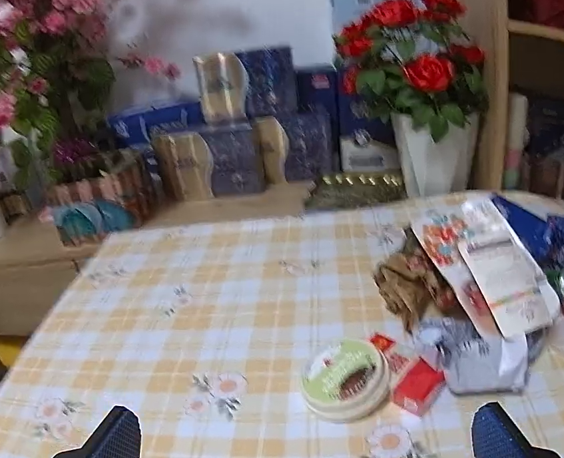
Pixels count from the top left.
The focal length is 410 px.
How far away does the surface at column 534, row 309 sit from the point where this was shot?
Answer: Roughly 326 mm.
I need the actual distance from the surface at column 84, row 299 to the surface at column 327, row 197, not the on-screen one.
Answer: Roughly 523 mm.
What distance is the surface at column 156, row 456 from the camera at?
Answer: Roughly 319 mm.
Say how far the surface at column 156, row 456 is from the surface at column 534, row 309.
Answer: Roughly 379 mm.
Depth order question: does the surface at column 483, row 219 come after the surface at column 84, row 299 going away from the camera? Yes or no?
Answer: No.
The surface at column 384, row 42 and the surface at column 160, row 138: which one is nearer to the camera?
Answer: The surface at column 384, row 42.
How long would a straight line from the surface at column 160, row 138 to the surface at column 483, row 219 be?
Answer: Roughly 747 mm.
